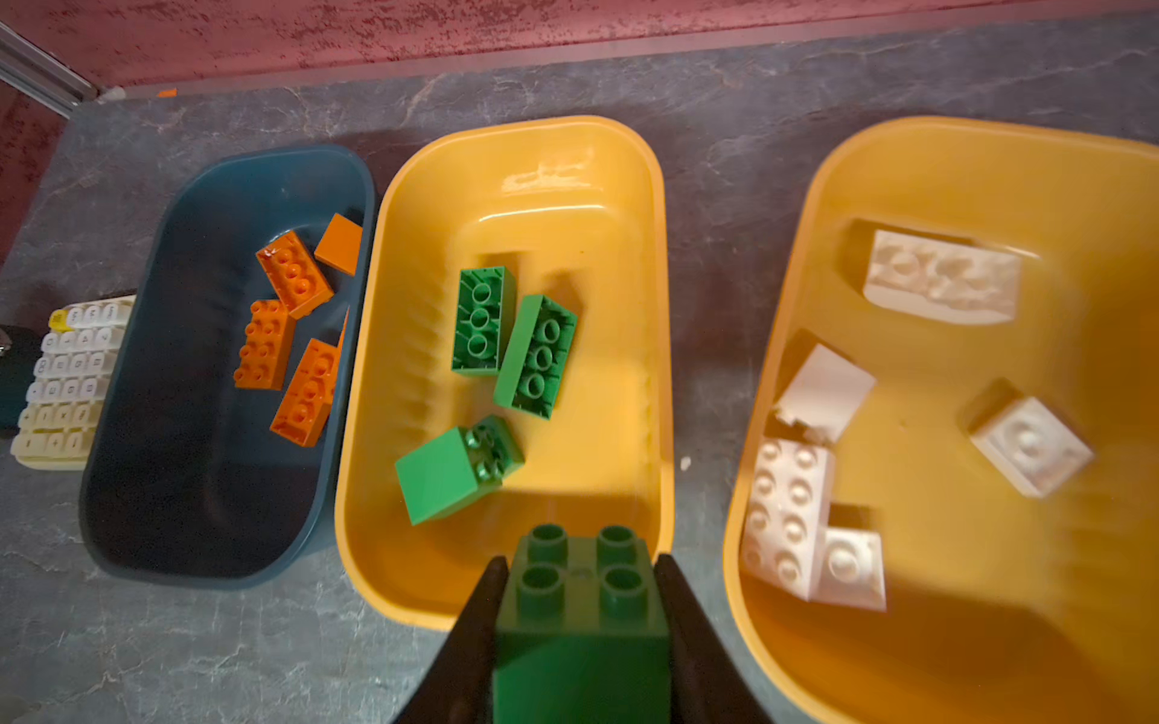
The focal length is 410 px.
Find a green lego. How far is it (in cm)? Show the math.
Pixel: (581, 627)
Opposite edges: (496, 624), (666, 624)
Span in pixels = 666 - 496 = 170 px
Physical span ≈ 2.8 cm
Depth = focal length · physical span / span in pixels = 410 · 2.8 / 170 = 6.8 cm
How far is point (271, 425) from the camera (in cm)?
29.3
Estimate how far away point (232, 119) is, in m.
0.385
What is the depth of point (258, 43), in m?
0.386
